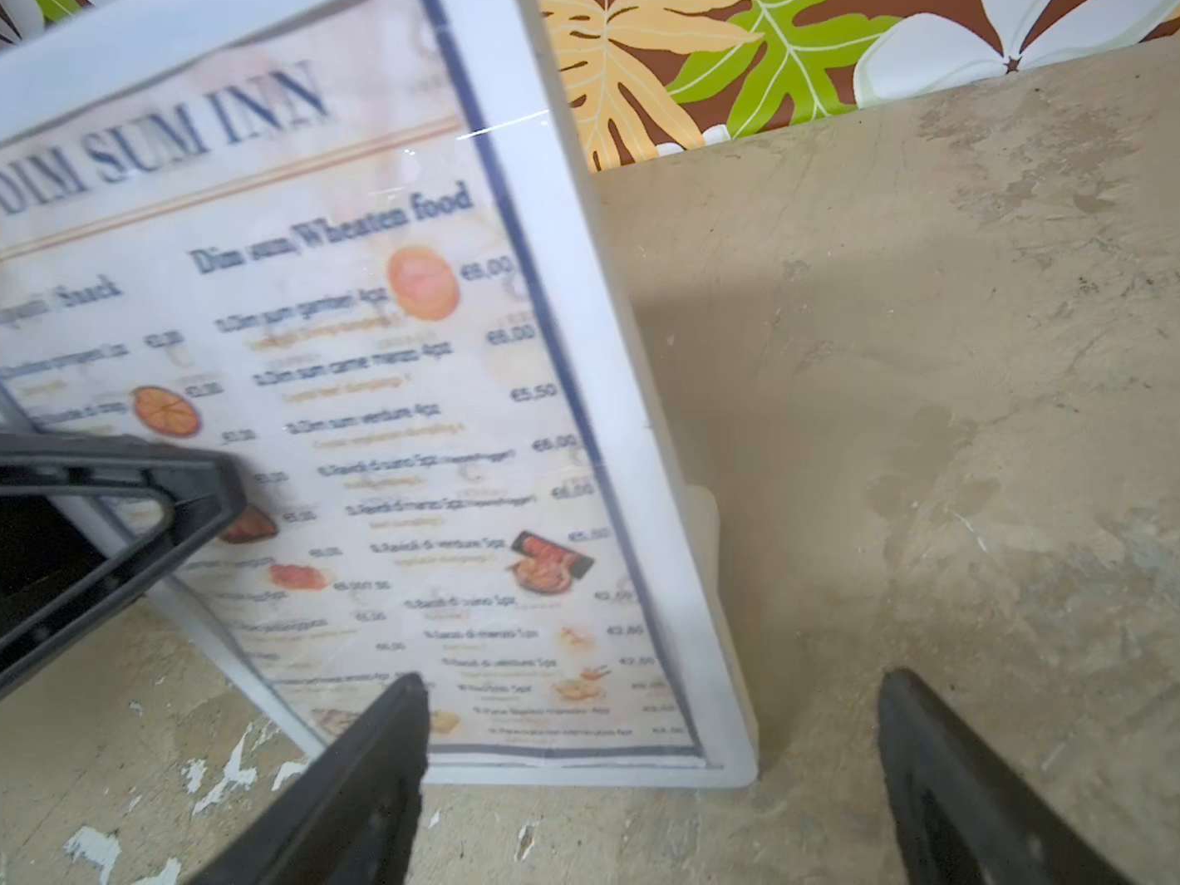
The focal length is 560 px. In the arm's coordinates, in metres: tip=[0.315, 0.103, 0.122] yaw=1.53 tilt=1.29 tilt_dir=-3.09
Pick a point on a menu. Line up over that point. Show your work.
Menu: pixel (235, 267)
Where the gripper would land: (764, 842)
Offset right in the image ~ -0.068 m
Offset up in the image ~ 0.061 m
Image right, in the arm's axes = (cos(yaw), sin(yaw)) = (cos(1.53), sin(1.53)) = (0.041, 0.999)
Image up, in the arm's axes = (-sin(yaw), cos(yaw)) = (-0.999, 0.041)
Move = offset right * image right + offset up * image up = -0.068 * (0.041, 0.999) + 0.061 * (-0.999, 0.041) = (-0.064, -0.065) m
Target = tip + move = (0.315, 0.103) + (-0.064, -0.065) = (0.251, 0.038) m
Length of the move = sqrt((-0.064)**2 + (-0.065)**2) = 0.091 m
Lined up before the move (within 0.02 m)? 0.091 >= 0.02, so no
